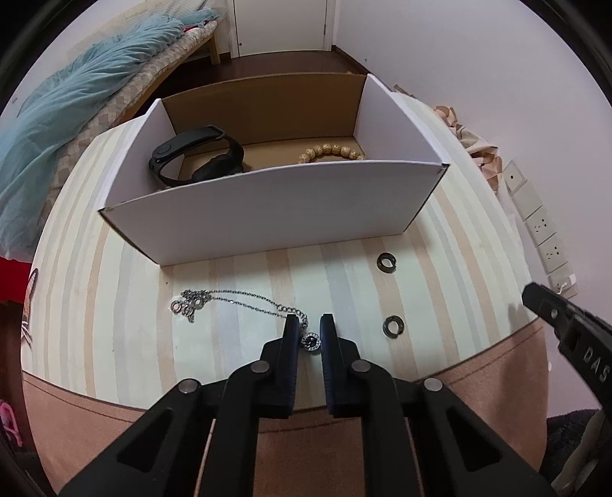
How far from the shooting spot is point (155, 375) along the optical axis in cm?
11.4

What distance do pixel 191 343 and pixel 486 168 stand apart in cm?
75.9

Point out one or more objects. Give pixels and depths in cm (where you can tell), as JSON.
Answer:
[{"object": "white cardboard box", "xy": [267, 214], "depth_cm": 11.6}, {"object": "wooden bead bracelet", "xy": [330, 150]}, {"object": "silver chain necklace", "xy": [199, 299]}, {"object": "teal cover", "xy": [76, 107]}, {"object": "black wristband", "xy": [195, 156], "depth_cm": 19.1}]

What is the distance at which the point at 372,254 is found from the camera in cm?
15.6

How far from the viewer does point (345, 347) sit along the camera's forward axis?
3.56 inches

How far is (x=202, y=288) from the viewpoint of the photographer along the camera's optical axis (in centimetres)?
14.1

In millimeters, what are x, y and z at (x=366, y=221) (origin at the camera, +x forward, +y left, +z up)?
(140, -36, 23)

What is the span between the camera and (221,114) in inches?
6.40

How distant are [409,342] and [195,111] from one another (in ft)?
0.783

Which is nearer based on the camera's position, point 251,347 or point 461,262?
point 251,347

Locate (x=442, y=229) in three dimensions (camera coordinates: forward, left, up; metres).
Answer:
(0.169, -0.110, 0.025)

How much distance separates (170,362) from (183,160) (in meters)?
0.177

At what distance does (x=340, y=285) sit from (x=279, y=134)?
148 millimetres

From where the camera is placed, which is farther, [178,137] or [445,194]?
[445,194]

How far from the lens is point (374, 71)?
3.722ft

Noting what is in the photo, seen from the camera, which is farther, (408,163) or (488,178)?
(488,178)

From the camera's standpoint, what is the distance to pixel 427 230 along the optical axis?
16.7 centimetres

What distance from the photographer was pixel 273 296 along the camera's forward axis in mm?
141
